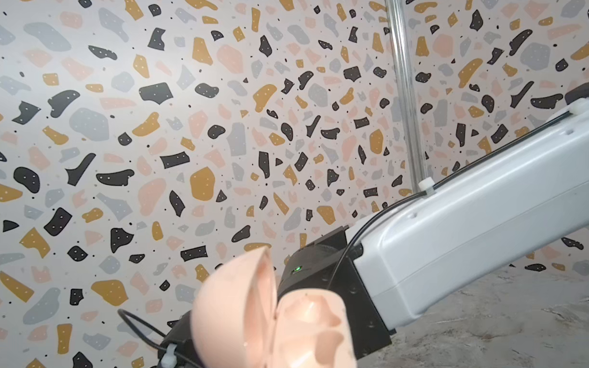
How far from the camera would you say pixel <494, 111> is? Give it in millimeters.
787 millimeters
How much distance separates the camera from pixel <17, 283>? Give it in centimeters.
54.9 centimeters
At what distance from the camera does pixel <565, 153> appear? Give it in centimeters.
16.9 centimeters
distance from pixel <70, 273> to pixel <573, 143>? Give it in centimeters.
70.5 centimeters
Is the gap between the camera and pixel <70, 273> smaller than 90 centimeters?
Yes
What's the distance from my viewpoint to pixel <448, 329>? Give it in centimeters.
56.2 centimeters
